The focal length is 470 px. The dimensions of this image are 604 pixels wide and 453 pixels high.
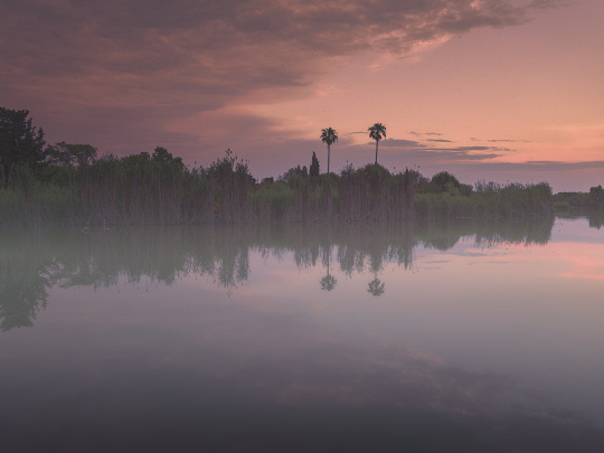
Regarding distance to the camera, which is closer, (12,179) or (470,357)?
(470,357)

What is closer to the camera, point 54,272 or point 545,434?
point 545,434

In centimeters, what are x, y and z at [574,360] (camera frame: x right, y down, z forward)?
(190, 93, 322)

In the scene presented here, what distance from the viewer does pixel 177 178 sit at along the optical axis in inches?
748

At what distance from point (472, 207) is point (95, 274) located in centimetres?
2945

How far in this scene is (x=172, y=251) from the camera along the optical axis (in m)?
9.91

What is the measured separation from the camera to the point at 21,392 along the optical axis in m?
2.73

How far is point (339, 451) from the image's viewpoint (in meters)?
2.10

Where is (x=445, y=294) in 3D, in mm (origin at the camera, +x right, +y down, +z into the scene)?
(1704, 808, 5499)

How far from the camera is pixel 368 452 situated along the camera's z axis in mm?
2081

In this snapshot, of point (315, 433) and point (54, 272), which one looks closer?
point (315, 433)

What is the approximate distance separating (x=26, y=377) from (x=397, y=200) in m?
23.0

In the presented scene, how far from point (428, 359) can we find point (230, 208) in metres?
17.1

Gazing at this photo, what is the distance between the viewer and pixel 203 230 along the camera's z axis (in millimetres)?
15833

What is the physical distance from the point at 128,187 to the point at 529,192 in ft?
87.8

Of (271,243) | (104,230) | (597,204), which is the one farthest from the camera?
(597,204)

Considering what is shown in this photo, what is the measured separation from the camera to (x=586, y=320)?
432cm

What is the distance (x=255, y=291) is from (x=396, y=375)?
306 centimetres

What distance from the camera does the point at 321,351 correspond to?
3422 millimetres

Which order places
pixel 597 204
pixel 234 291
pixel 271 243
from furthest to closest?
pixel 597 204 → pixel 271 243 → pixel 234 291

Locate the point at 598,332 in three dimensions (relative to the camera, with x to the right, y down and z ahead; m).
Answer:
(2.52, 0.90, 3.92)

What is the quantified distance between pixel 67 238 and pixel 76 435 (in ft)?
37.9

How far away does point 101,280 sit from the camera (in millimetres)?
6498
